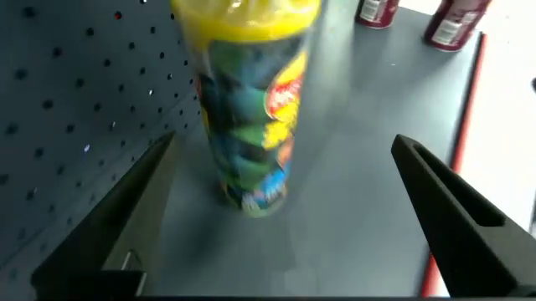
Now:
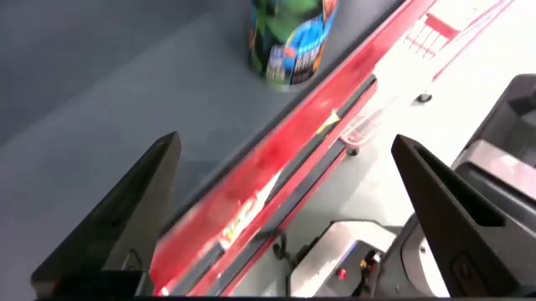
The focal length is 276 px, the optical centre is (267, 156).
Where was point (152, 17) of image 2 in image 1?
[226, 252]
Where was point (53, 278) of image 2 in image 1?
on the gripper
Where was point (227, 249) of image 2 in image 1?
out of view
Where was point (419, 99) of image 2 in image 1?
hidden
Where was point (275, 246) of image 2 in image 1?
out of view
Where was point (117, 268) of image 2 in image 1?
on the gripper
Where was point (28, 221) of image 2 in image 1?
out of view
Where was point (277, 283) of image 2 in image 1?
out of view
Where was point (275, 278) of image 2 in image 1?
out of view
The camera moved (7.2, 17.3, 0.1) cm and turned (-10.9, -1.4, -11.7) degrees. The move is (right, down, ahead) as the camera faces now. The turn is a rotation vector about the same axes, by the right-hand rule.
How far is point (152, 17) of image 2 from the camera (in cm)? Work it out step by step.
In image 1: (226, 252)
Lens distortion: small
With the camera's turn undone = (226, 252) rotated by (10.9, 1.4, 11.7) degrees = (222, 187)
Shift in y = 187 − 17 = 170 px
Pixels from centre = 187 − 156 = 31 px
Depth = (focal length × move down − pixels from centre × move ahead) / shift = (276 × 17.3 − 31 × 0.1) / 170 = (4774.8 − 3.1) / 170 = 4771.7 / 170 = 28.1 cm
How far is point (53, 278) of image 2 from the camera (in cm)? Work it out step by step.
In image 1: it moves with the camera, so can't triangulate
Depth by eye ≈ 6.3 cm
